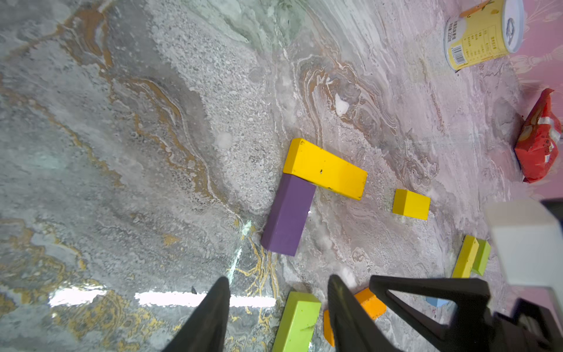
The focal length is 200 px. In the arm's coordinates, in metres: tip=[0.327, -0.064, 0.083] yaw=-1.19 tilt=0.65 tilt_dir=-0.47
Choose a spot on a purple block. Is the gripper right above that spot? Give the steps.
Purple block: at (287, 214)
Going straight down, the gripper lands at: (235, 236)
Gap right in the picture: about 0.039 m
Gap up in the picture: about 0.014 m
Picture right, in the arm's axes = (cos(yaw), sin(yaw)) = (cos(-1.19), sin(-1.19)) = (0.372, -0.928)
Picture up, in the arm's axes = (-sin(yaw), cos(yaw)) = (0.928, 0.372)
Move = gap right * picture right + gap up * picture up = 0.039 * (0.372, -0.928) + 0.014 * (0.928, 0.372) = (0.028, -0.031) m
Goal = tip + move = (0.327, -0.064) + (0.028, -0.031) = (0.355, -0.095) m
Length of the move = sqrt(0.028^2 + (-0.031)^2) = 0.042 m
Lined up (within 0.02 m)? 0.042 >= 0.02, so no
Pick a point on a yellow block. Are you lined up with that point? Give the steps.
Yellow block: at (326, 167)
Going straight down, the gripper lands at: (235, 236)
Gap right in the picture: about 0.080 m
Gap up in the picture: about 0.050 m
Picture right, in the arm's axes = (cos(yaw), sin(yaw)) = (cos(-1.19), sin(-1.19)) = (0.372, -0.928)
Picture up, in the arm's axes = (-sin(yaw), cos(yaw)) = (0.928, 0.372)
Move = gap right * picture right + gap up * picture up = 0.080 * (0.372, -0.928) + 0.050 * (0.928, 0.372) = (0.076, -0.056) m
Goal = tip + move = (0.327, -0.064) + (0.076, -0.056) = (0.403, -0.120) m
Length of the move = sqrt(0.076^2 + (-0.056)^2) = 0.094 m
Lined up (within 0.02 m)? 0.094 >= 0.02, so no
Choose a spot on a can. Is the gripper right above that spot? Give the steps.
Can: at (481, 33)
Going straight down, the gripper lands at: (235, 236)
Gap right in the picture: about 0.322 m
Gap up in the picture: about 0.213 m
Picture right, in the arm's axes = (cos(yaw), sin(yaw)) = (cos(-1.19), sin(-1.19)) = (0.372, -0.928)
Picture up, in the arm's axes = (-sin(yaw), cos(yaw)) = (0.928, 0.372)
Move = gap right * picture right + gap up * picture up = 0.322 * (0.372, -0.928) + 0.213 * (0.928, 0.372) = (0.317, -0.220) m
Goal = tip + move = (0.327, -0.064) + (0.317, -0.220) = (0.644, -0.284) m
Length of the move = sqrt(0.317^2 + (-0.220)^2) = 0.386 m
Lined up (within 0.02 m)? 0.386 >= 0.02, so no
